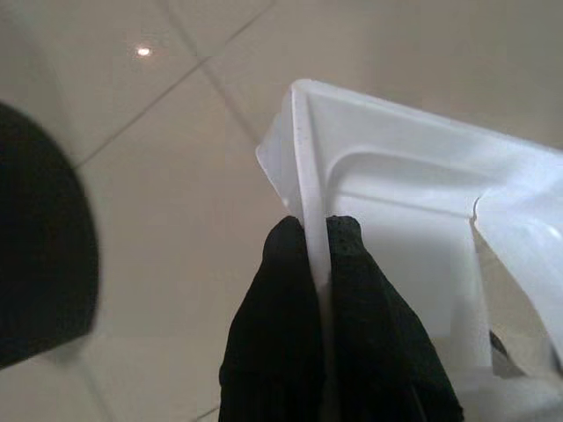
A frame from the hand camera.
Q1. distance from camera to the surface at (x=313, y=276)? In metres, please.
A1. 0.07

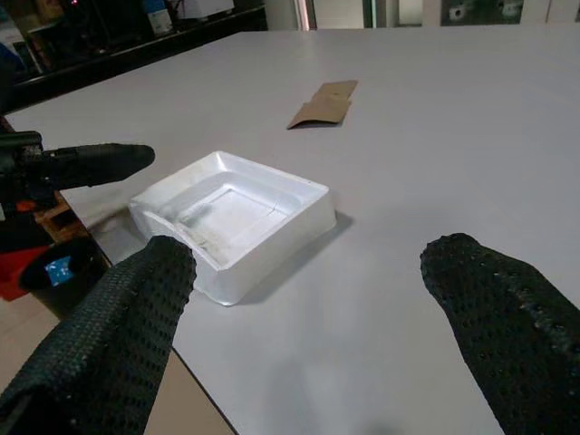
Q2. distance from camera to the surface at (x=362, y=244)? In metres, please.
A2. 0.24

